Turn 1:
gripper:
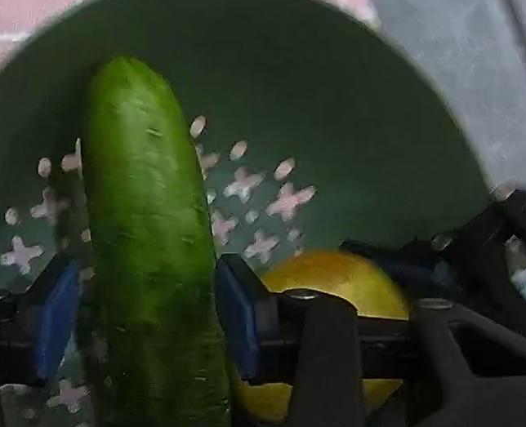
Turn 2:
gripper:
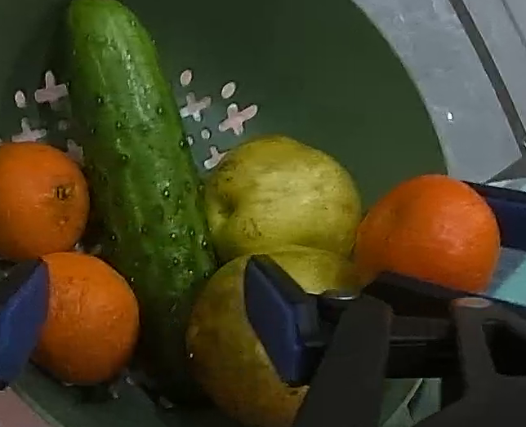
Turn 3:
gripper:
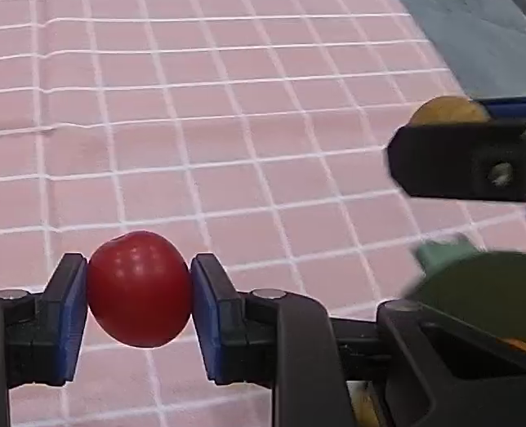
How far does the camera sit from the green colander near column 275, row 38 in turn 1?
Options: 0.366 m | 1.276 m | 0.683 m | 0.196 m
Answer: 0.196 m
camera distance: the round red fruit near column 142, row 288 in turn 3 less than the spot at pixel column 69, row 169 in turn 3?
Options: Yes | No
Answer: Yes
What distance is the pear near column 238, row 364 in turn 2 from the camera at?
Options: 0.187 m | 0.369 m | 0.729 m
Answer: 0.187 m
